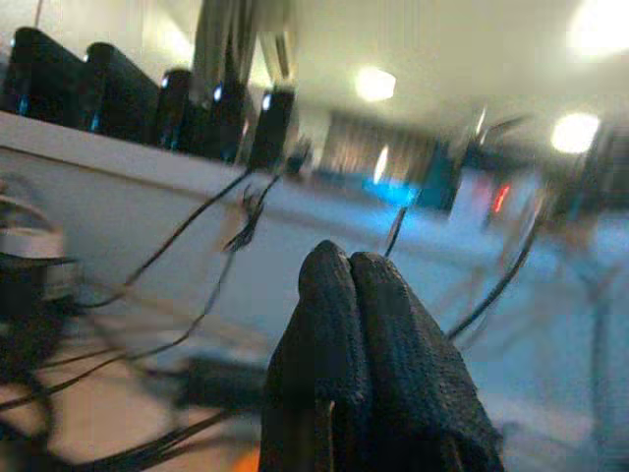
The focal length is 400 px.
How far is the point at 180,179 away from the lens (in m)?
0.439

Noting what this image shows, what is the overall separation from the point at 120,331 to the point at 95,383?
0.262ft

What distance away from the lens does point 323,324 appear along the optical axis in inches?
2.64

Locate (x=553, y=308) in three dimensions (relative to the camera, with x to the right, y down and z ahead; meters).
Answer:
(0.265, 0.078, 0.450)

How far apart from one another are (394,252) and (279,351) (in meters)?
0.382

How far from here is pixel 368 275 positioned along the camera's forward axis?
0.081 meters

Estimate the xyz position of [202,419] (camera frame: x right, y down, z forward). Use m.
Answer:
(-0.098, 0.150, 0.330)

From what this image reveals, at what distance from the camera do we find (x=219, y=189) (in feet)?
1.435

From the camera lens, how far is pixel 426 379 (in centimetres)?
6.1

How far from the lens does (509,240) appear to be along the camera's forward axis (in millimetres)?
428

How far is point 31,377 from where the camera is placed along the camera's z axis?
12.90 inches

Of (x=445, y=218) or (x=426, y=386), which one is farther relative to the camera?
(x=445, y=218)

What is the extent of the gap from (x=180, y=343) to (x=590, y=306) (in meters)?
0.458

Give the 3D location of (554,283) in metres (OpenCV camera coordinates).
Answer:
(0.263, 0.050, 0.445)

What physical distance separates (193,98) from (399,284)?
470 mm

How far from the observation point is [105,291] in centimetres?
43.8

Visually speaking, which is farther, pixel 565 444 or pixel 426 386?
pixel 565 444

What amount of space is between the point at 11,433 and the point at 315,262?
30.0 cm

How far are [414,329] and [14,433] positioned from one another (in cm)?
31.9

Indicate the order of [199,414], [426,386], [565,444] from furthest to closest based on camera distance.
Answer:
[565,444], [199,414], [426,386]

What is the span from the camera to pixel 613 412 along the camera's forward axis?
45.1cm

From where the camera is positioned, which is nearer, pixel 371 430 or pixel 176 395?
pixel 371 430

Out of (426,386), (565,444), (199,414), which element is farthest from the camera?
(565,444)
